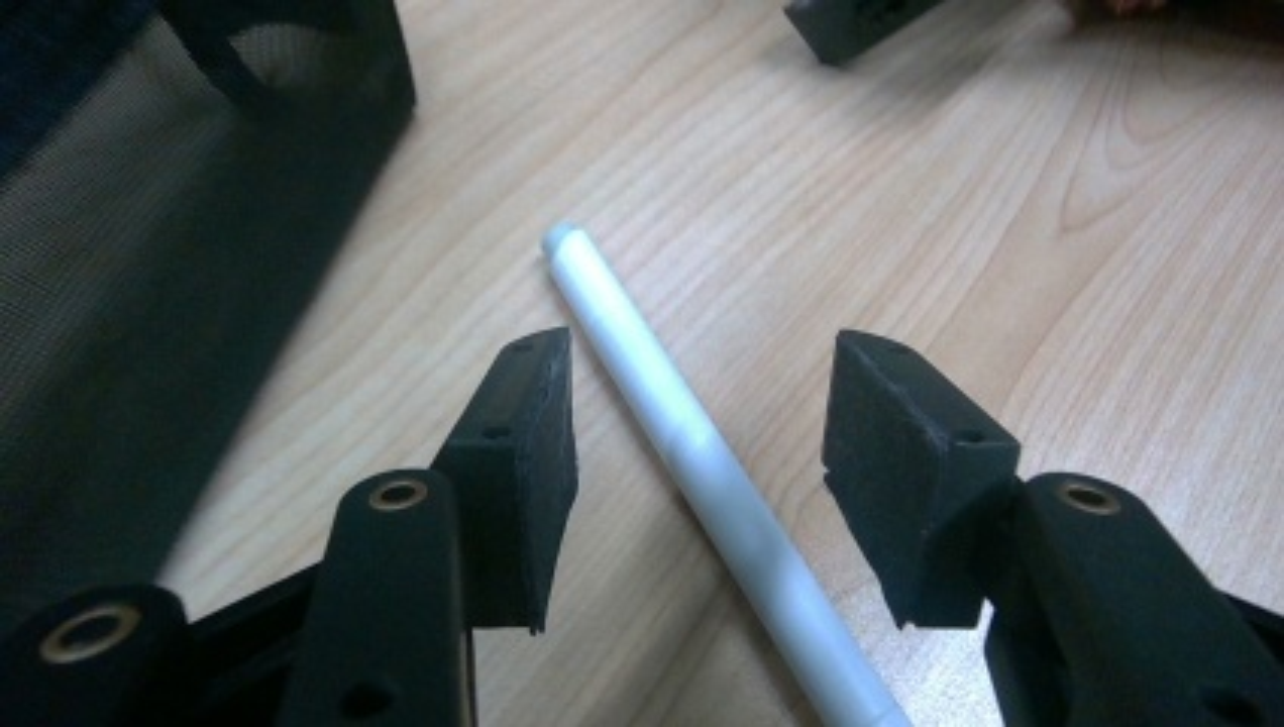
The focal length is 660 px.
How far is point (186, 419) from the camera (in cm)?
14.0
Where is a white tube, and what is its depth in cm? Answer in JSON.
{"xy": [849, 695], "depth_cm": 10.8}
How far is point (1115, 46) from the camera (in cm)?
20.7
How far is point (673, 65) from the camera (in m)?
0.202
